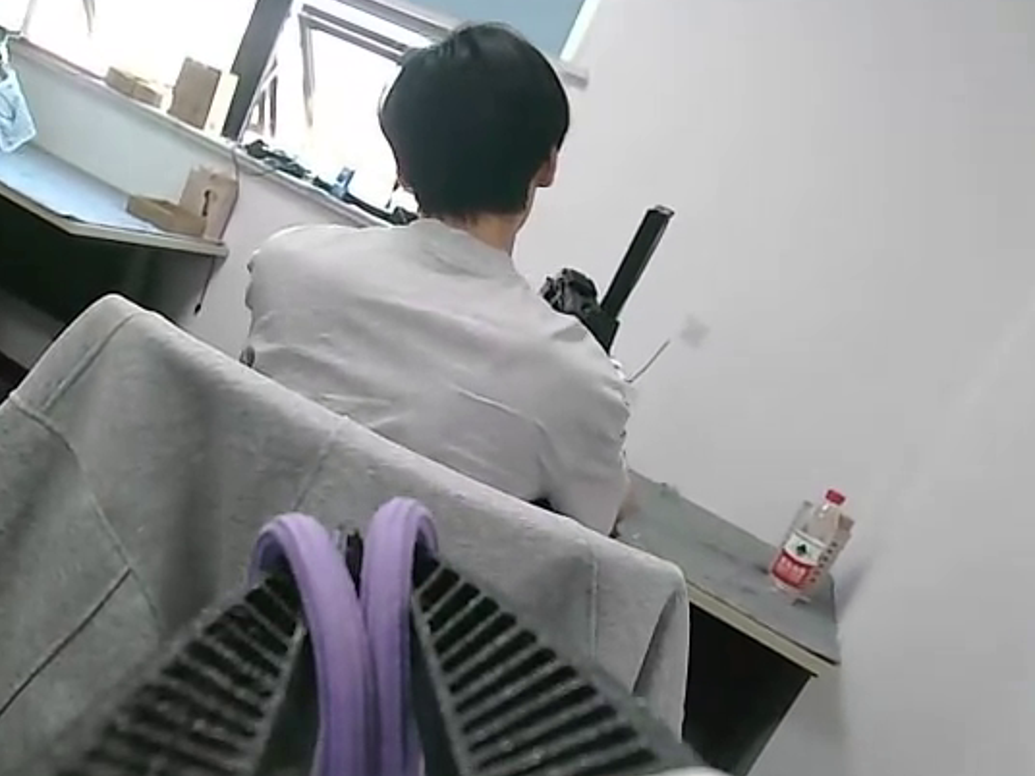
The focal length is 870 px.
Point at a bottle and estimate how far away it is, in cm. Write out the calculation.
Location: (815, 539)
Edges: (793, 529), (834, 557)
Apparent span = sqrt((834 - 793)^2 + (557 - 529)^2) = 50 px
True span ≈ 9.3 cm
Depth = focal length * true span / apparent span = 870 * 9.3 / 50 = 161.8 cm
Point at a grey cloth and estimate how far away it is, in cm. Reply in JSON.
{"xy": [99, 514], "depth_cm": 57.7}
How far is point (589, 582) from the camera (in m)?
0.602
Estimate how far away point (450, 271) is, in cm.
85.6
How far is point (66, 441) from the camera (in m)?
0.581
